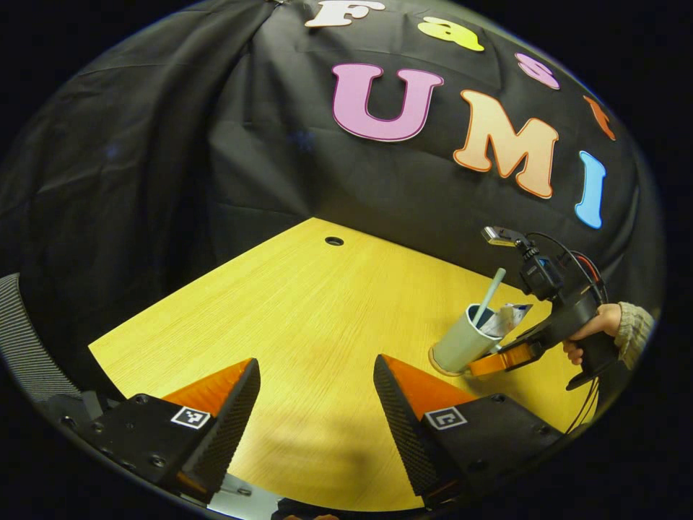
Could you estimate how far the point at <362, 437> is from the camera (millimetres)?
Answer: Around 190 mm.
Depth reading at the point at <136, 220> (millimetres)?
Answer: Around 431 mm.
Would the point at <414, 133> be more than 700 mm from the camera in this shot? Return a boolean.
Answer: False
